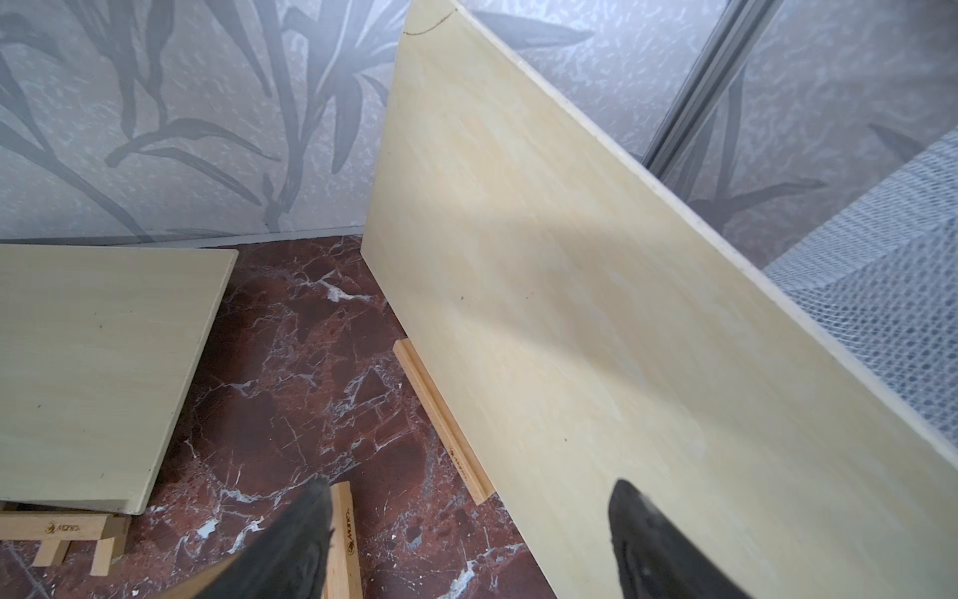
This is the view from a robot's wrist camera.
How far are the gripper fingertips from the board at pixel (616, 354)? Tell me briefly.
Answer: About 14.9 cm straight-line.
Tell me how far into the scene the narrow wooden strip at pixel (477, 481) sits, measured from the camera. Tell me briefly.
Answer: About 35.1 cm from the camera.
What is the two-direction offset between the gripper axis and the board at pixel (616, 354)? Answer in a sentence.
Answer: Aligning the claw with the board at pixel (616, 354) in the gripper's frame takes 9.1 cm right and 3.3 cm down.
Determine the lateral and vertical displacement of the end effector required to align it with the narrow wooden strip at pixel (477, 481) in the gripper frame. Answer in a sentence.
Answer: To line the gripper up with the narrow wooden strip at pixel (477, 481) in its own frame, it should move 0.7 cm right and 22.5 cm down.
